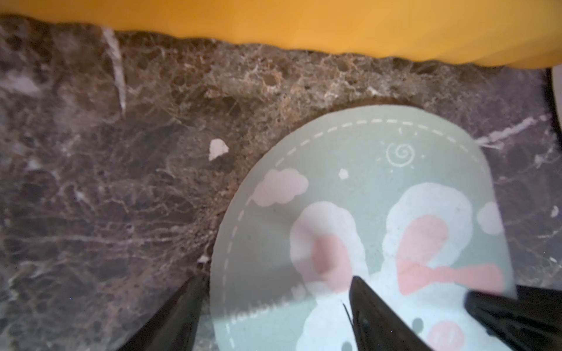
How far off is pixel (488, 210) from whoever took this picture? Answer in a sentence. -> I'd say 12.0 centimeters.
How far off is pixel (193, 272) from whoever took this picture? Answer in a sentence. -> I'd say 9.8 centimeters.
How far off is pixel (502, 214) from whoever took this picture? Answer in a sentence. -> I'd say 12.9 centimeters.
How far off is pixel (473, 127) from whoever took this picture? Answer in a sentence. -> I'd say 12.1 centimeters.
How far off is pixel (433, 278) from whoever took this picture? Answer in a sentence. -> I'd say 11.4 centimeters.
